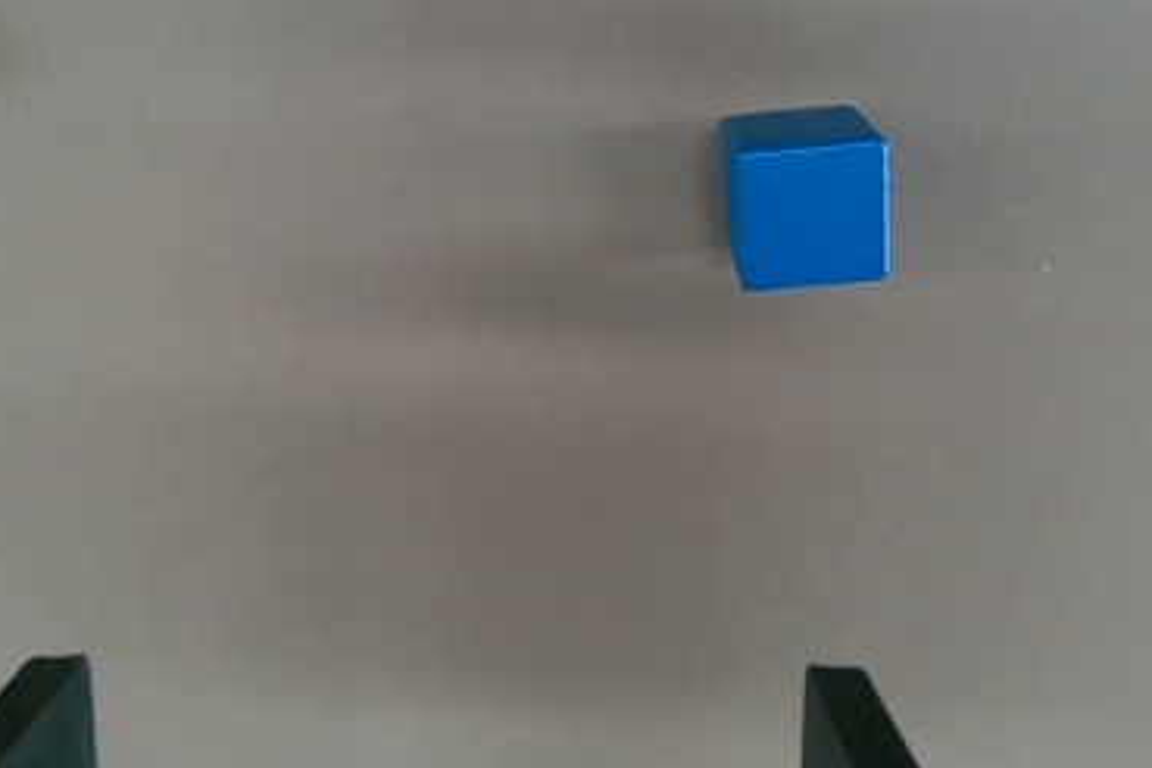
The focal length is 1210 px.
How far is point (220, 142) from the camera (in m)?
0.446
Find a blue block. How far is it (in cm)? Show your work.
Position in the image: (803, 170)
Edges: (801, 109), (817, 286)
Span in the image = sqrt((817 - 801)^2 + (286 - 109)^2) = 178 px
Actual span ≈ 6.2 cm
Depth = focal length * actual span / span in the image = 1210 * 6.2 / 178 = 42.1 cm
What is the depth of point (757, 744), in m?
0.527
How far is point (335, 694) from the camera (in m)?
0.528
